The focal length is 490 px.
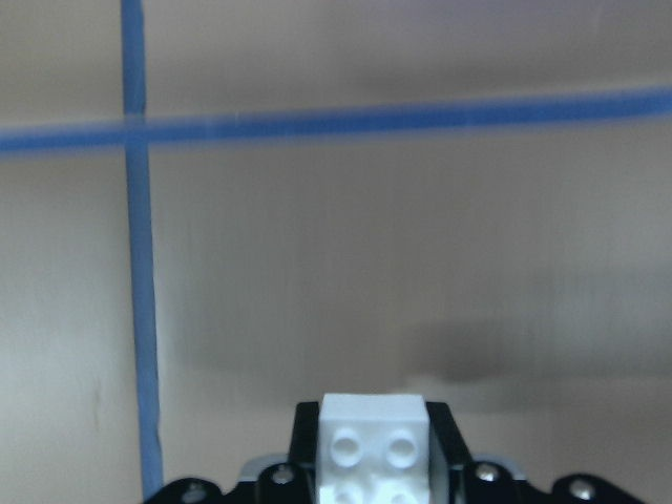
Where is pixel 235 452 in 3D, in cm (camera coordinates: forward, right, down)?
(21.2, -4.5, 8.6)

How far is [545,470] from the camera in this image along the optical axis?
0.197 meters

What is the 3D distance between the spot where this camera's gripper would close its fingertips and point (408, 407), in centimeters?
2.1

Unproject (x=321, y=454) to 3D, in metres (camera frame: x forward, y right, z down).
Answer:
(0.140, -0.005, 0.057)

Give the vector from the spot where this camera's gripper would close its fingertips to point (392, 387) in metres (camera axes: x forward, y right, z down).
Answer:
(0.043, 0.010, -0.002)

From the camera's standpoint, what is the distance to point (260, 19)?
20.1cm

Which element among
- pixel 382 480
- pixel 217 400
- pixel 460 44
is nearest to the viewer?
pixel 382 480

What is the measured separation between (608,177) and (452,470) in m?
0.131

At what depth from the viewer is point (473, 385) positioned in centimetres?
19.9

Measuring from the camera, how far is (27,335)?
0.728 feet

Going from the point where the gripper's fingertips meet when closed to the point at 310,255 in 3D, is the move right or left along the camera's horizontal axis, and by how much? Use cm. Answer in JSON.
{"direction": "left", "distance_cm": 2.4}

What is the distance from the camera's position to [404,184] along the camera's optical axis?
198mm

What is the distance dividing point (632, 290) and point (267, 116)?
16.2cm

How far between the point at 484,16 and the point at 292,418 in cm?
18.1

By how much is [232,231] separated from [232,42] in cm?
7.9

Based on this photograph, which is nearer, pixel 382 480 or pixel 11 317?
pixel 382 480

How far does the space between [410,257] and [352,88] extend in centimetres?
7.3

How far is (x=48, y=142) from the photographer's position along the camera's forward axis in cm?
21.6

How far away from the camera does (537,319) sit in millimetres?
195

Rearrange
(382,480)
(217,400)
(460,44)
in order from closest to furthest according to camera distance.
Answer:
(382,480) < (460,44) < (217,400)

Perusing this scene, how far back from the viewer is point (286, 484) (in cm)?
11.3

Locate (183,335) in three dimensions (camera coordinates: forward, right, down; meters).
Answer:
(0.213, -0.068, 0.036)

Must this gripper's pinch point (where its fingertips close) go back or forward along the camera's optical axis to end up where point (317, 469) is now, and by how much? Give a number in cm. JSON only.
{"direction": "back", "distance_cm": 2.0}

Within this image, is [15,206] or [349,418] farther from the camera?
[15,206]

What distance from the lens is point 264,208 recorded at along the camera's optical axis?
0.206 meters

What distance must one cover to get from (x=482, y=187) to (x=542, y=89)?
44 millimetres

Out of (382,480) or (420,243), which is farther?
(420,243)
